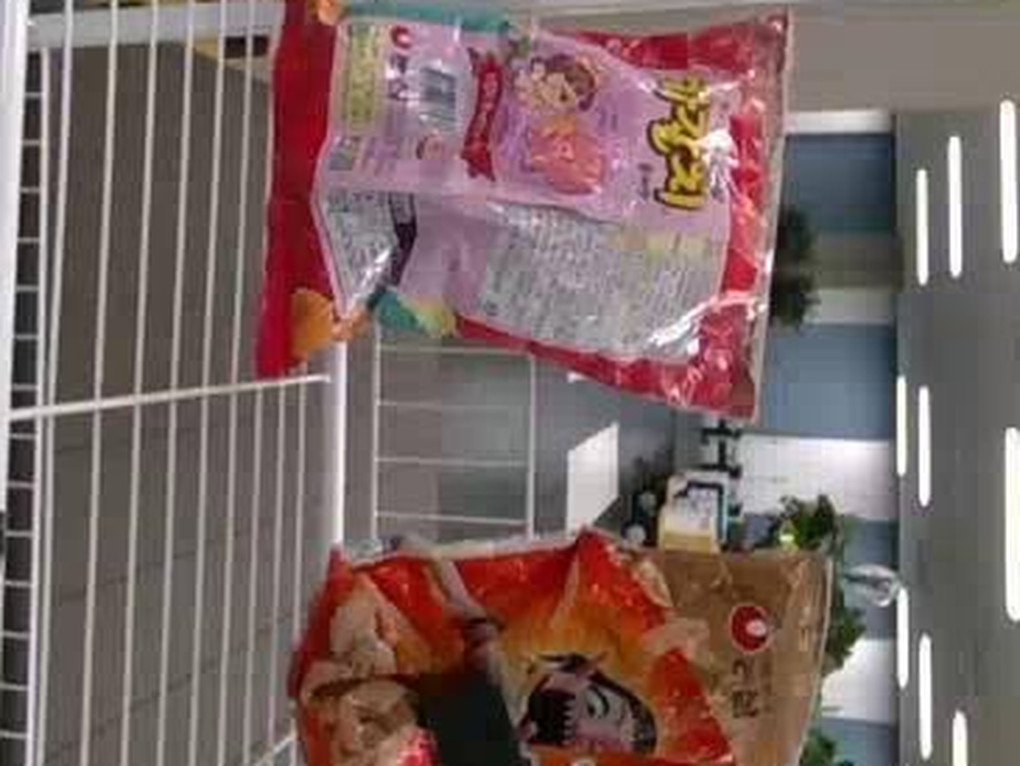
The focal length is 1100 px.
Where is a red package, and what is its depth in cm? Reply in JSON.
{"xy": [655, 675], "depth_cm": 37.8}
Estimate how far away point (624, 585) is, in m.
0.386
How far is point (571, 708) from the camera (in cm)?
38.9
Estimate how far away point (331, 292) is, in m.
0.449
